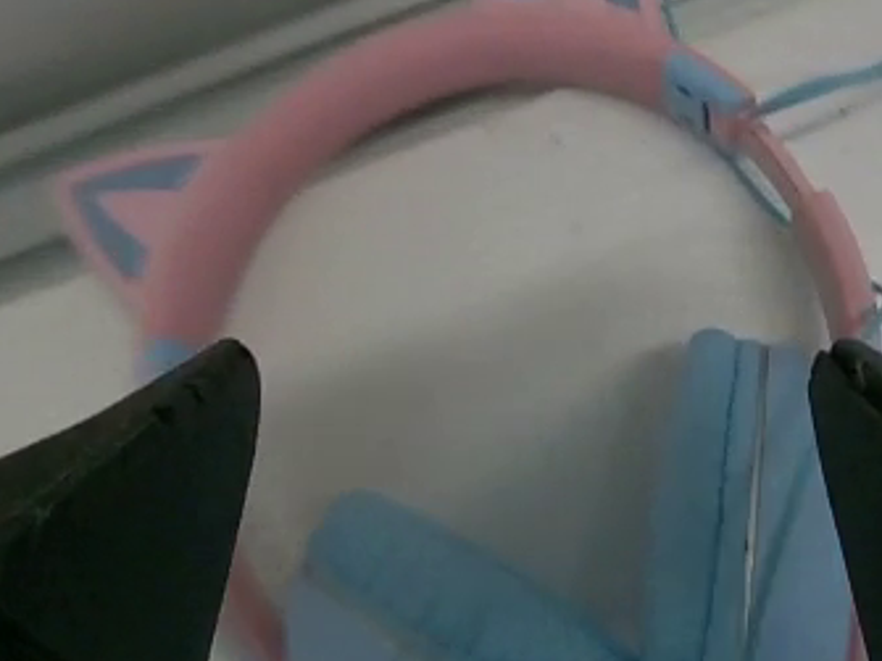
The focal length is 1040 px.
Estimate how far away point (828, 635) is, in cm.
18.6
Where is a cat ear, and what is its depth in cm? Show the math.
Pixel: (117, 204)
Edges: (72, 171), (168, 221)
Size in the image = √((168 − 72)² + (221 − 171)²) = 108 px
True size ≈ 3.1 cm
Distance = focal length × true size ÷ size in the image = 1040 × 3.1 ÷ 108 = 29.9 cm
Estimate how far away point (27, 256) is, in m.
0.30
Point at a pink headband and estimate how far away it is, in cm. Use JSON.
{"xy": [572, 19], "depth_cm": 28.1}
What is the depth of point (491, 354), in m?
0.27
